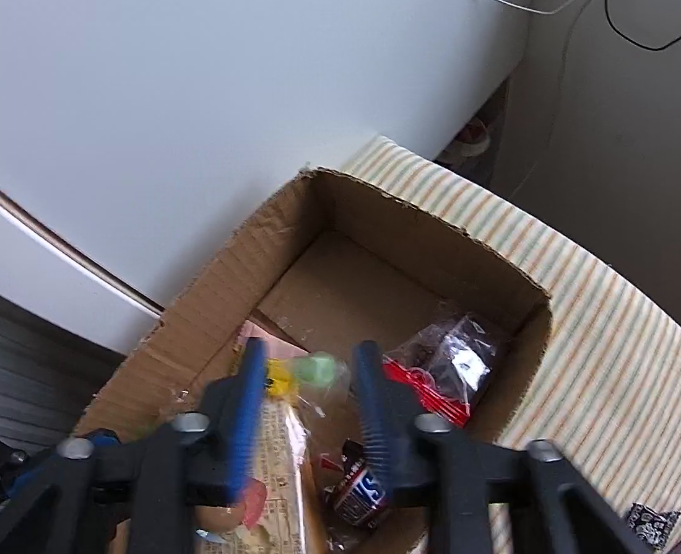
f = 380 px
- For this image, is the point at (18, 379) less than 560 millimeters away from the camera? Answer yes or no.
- yes
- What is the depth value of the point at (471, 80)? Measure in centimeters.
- About 40.6 centimeters.
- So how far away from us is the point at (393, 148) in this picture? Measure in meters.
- 0.301 meters, roughly.
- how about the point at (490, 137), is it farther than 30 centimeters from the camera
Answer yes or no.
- yes
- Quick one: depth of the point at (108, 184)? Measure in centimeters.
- The point at (108, 184) sits about 16.2 centimeters away.
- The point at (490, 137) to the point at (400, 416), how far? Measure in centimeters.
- Straight line: 69.2 centimeters.
